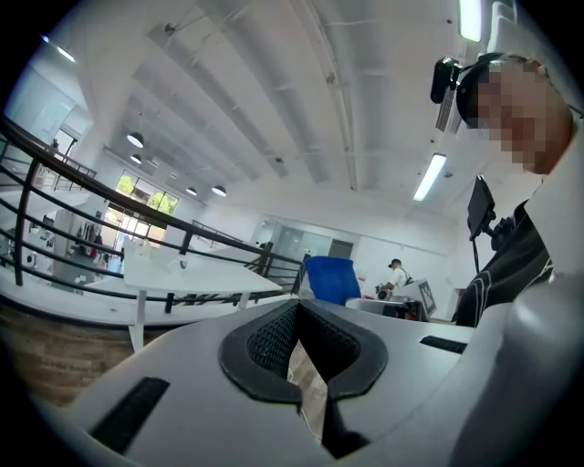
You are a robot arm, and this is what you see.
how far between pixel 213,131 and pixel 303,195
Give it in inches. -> It comes to 146.1 inches.
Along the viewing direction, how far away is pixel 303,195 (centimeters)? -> Roughly 478.3 centimeters from the viewpoint.
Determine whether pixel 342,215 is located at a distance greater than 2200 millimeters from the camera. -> yes
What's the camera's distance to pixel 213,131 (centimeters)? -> That's 344.1 centimeters.
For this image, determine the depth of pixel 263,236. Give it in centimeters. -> Estimated at 574.0 centimeters.
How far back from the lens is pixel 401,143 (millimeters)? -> Roughly 2132 millimeters.
